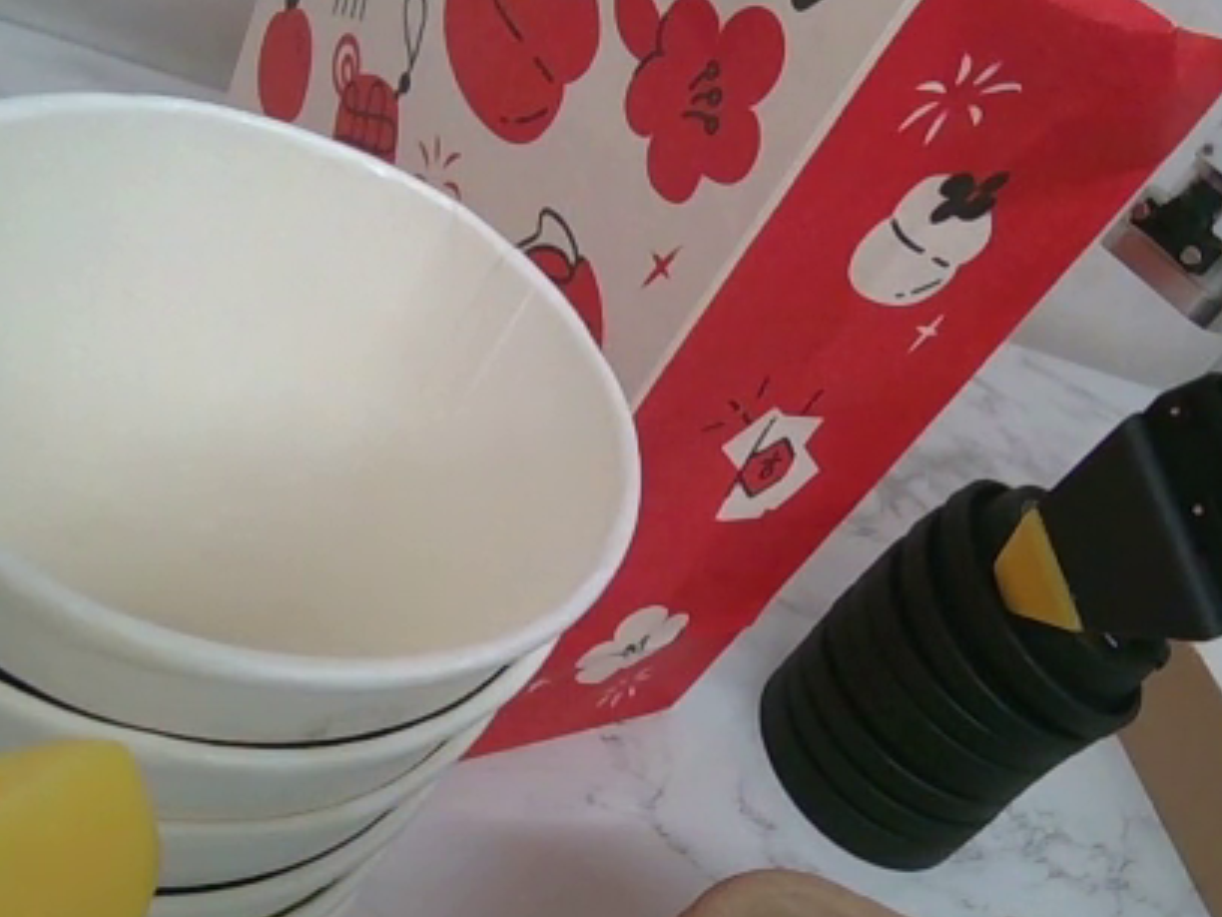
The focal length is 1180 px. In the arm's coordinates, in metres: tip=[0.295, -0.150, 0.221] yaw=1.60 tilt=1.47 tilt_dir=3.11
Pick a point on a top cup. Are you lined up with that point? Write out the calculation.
Top cup: at (226, 430)
Going straight down, the gripper lands: below the image
Gap right in the image ≈ -0.058 m
Gap up in the image ≈ 0.085 m
Image right, in the arm's axes = (cos(yaw), sin(yaw)) = (cos(1.60), sin(1.60)) = (-0.029, 1.000)
Image up, in the arm's axes = (-sin(yaw), cos(yaw)) = (-1.000, -0.029)
Move = gap right × image right + gap up × image up = -0.058 × (-0.029, 1.000) + 0.085 × (-1.000, -0.029) = (-0.083, -0.060) m
Goal = tip + move = (0.295, -0.150) + (-0.083, -0.060) = (0.212, -0.210) m
Distance to move = √((-0.083)² + (-0.060)²) = 0.102 m
Lined up (within 0.02 m)? 0.102 ≥ 0.02, so no
